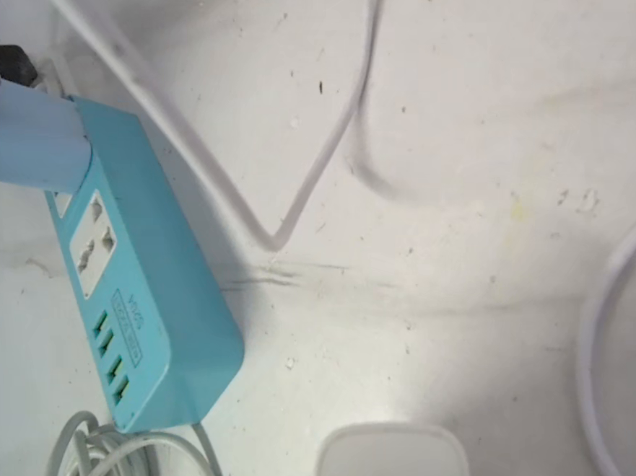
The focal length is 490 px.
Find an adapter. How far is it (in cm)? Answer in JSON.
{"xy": [157, 318], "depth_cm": 17.9}
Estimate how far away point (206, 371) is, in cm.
18.5
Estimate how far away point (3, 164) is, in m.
0.199
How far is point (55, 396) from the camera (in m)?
0.296
